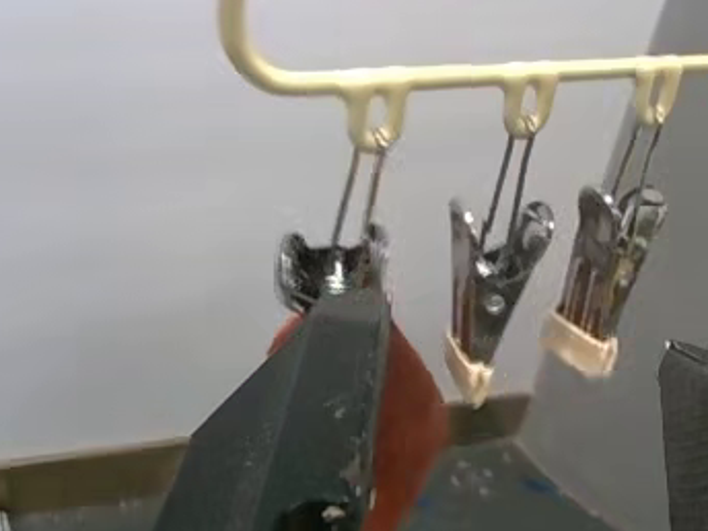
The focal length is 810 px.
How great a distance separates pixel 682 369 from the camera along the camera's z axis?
9.5 centimetres

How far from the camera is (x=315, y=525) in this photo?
0.065m

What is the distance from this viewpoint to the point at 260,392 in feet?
0.256

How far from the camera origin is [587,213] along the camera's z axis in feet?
0.663

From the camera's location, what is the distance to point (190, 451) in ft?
0.241

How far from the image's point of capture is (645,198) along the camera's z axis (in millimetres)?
196

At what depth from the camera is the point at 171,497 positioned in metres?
0.069

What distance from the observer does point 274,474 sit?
6.7 cm

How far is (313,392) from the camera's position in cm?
7.5
